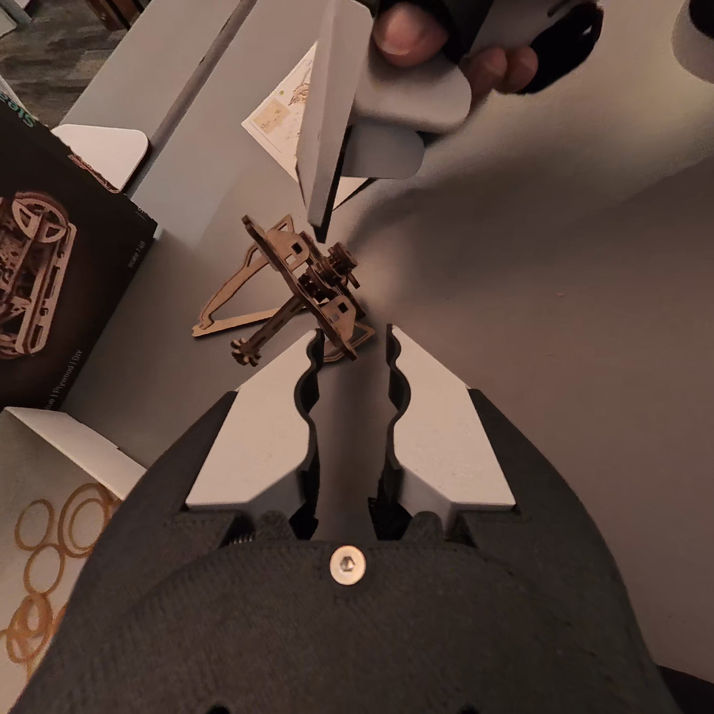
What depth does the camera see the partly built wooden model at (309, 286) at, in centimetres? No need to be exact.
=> about 14 centimetres
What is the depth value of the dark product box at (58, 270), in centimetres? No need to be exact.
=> about 19 centimetres
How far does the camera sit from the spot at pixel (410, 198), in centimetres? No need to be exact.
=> about 20 centimetres
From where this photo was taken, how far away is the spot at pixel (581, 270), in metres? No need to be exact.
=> about 0.16 metres
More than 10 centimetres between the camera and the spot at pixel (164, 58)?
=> yes
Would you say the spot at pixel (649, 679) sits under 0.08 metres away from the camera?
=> yes
